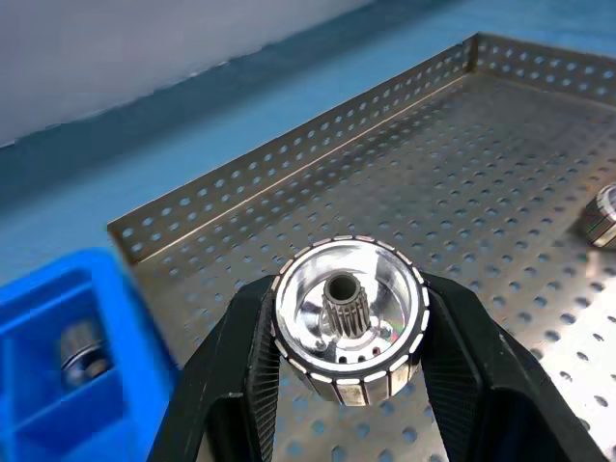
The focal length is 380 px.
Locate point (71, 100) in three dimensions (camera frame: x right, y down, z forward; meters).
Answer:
(-0.286, -0.158, 0.456)

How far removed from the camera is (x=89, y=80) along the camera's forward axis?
1.497 ft

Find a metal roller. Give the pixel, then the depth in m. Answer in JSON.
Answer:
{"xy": [349, 321], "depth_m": 0.086}

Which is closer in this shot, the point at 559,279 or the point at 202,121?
the point at 559,279

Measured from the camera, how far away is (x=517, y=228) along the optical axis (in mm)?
250

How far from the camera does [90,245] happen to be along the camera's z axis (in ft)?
0.971

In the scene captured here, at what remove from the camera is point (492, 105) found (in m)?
0.363

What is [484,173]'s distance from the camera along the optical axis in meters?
0.295

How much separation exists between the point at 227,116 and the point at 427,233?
0.876ft

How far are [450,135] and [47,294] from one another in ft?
1.057

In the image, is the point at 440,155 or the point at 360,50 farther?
the point at 360,50

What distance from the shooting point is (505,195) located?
0.274 metres

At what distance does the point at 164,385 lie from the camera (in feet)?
0.493

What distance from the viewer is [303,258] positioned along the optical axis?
0.098m

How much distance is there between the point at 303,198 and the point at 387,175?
7.2 centimetres

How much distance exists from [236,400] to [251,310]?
2.3cm

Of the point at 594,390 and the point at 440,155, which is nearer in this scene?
the point at 594,390

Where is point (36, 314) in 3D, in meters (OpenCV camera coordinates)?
(-0.146, 0.045, 0.200)
